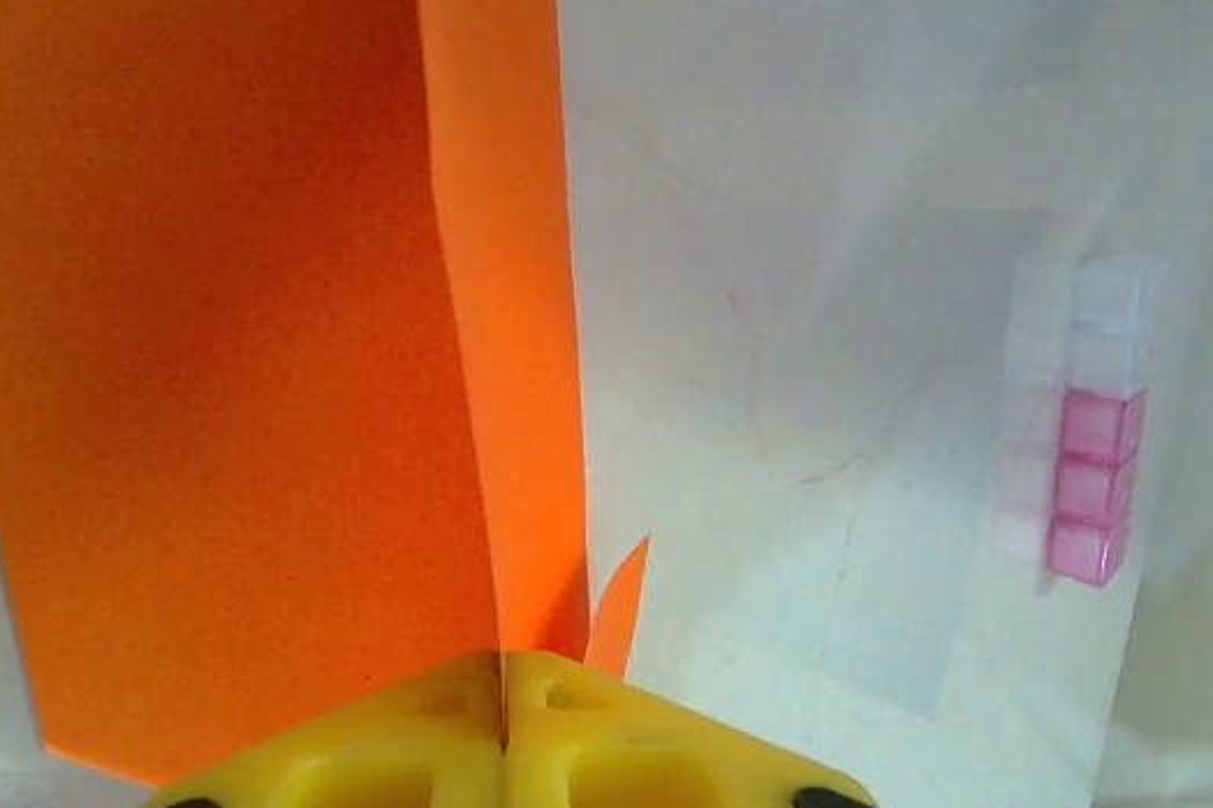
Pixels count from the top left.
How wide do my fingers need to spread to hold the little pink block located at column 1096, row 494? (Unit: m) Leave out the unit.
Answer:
0.031
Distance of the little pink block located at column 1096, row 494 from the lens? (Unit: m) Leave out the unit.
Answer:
0.390
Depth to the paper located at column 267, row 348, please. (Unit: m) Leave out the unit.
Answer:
0.118
